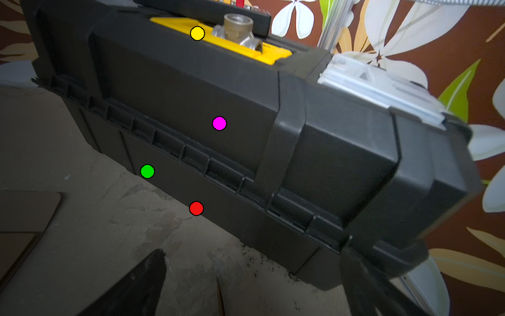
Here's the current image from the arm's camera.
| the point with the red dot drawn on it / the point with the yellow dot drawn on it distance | 17.8 cm. |
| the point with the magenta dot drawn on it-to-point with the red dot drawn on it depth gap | 9.2 cm. |
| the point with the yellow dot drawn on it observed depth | 15.2 cm. |
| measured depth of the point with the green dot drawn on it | 22.3 cm. |
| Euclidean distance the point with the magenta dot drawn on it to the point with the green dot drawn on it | 14.4 cm. |
